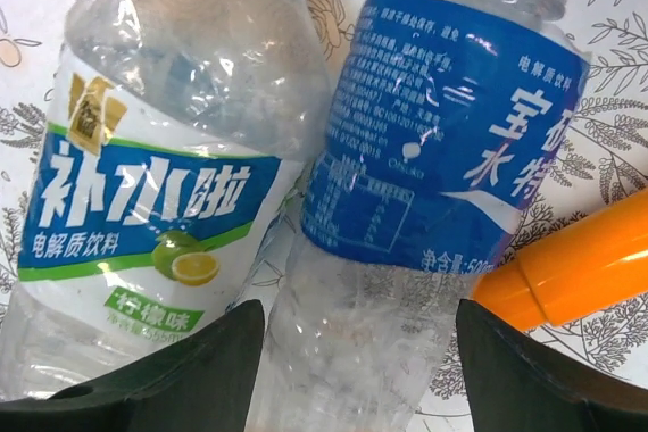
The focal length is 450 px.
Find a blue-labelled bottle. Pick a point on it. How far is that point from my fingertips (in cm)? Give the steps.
Where the fingertips would meet: pixel (360, 309), depth ≈ 14.9 cm
Blue-labelled bottle: pixel (458, 92), depth ≈ 9.8 cm
Ahead = object depth - fingertip depth = 9.8 - 14.9 = -5.1 cm
Right of the fingertips ≈ 2.2 cm
Down from the fingertips ≈ -5.4 cm
Total distance = √(ahead² + right² + down²) = √((-5.1)² + 2.2² + (-5.4)²) = 7.7 cm
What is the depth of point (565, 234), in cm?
15.4
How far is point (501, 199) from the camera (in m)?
0.116
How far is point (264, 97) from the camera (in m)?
0.104
